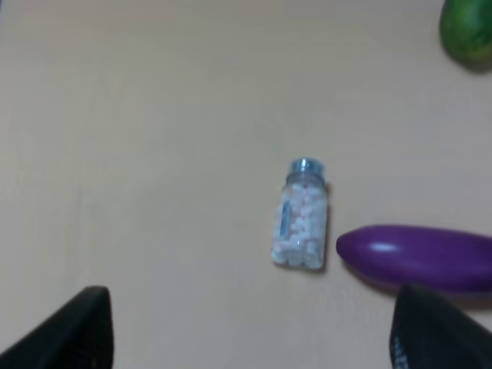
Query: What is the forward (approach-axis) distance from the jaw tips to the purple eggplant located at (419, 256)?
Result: 0.206 meters
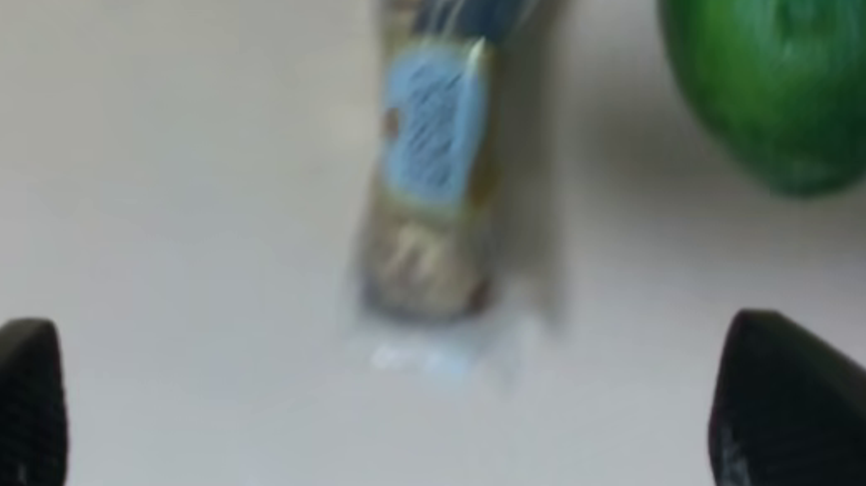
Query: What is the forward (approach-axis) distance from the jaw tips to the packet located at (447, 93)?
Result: 0.094 meters
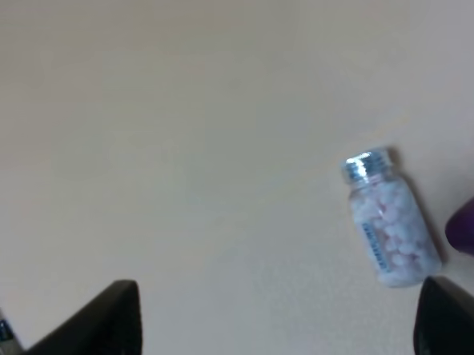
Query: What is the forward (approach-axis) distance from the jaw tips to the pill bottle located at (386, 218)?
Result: 0.158 meters
